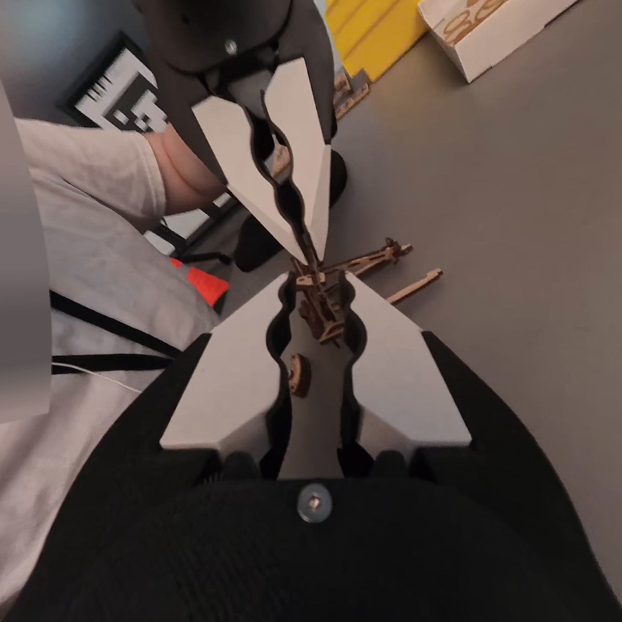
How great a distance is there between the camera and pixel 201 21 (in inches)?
5.28

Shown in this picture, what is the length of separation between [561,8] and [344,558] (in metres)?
0.354

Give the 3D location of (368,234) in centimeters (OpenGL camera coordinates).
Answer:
(4.9, 6.6, -24.5)

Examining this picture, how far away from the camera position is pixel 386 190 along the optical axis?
0.846 feet

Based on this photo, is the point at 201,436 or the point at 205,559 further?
the point at 201,436

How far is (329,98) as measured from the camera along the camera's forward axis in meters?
0.144

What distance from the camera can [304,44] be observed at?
5.40 inches

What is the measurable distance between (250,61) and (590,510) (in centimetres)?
23.2

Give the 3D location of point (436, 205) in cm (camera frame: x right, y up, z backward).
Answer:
(9.0, 7.7, -20.6)

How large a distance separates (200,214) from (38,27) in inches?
40.84

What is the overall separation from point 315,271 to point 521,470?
12.6cm

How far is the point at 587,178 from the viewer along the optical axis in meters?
0.142

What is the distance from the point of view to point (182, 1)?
132mm

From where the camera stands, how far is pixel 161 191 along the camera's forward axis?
38.3cm

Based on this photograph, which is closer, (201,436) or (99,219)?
(201,436)

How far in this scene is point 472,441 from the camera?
64mm

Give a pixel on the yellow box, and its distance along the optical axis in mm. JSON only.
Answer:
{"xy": [371, 19], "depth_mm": 339}

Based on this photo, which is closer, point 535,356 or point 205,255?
point 535,356
